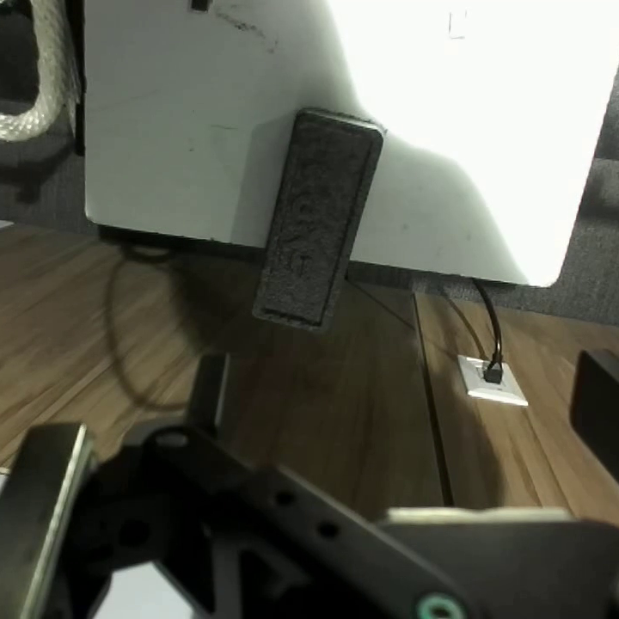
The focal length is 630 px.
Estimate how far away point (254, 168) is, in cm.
38.3
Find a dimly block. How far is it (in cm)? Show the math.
Location: (333, 153)
Edge pixels: (290, 325), (342, 116)
Size in pixels = √((342 − 290)² + (325 − 116)²) = 215 px
Real size ≈ 12.9 cm
Depth = focal length × real size ÷ size in pixels = 630 × 12.9 ÷ 215 = 37.8 cm
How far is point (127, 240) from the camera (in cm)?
142.0
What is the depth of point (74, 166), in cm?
137.4
